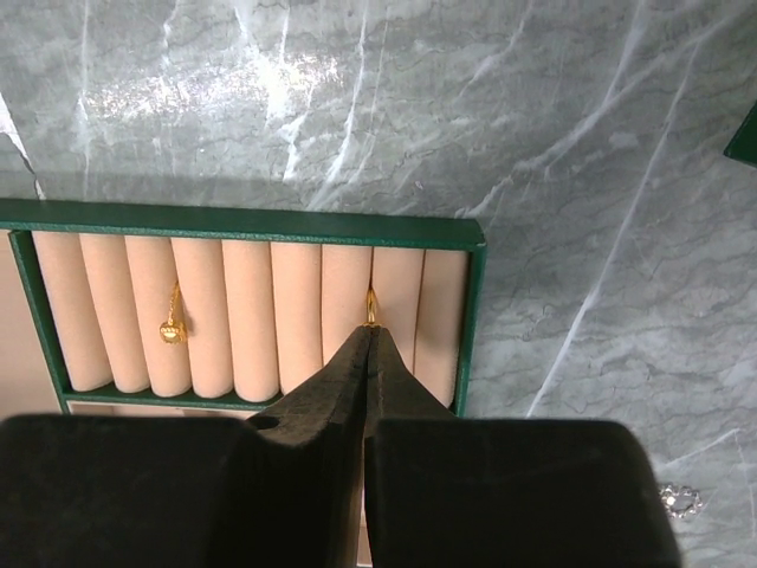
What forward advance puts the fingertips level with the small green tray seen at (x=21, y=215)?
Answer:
Looks like 1 inch.
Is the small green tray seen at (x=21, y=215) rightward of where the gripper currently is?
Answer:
no
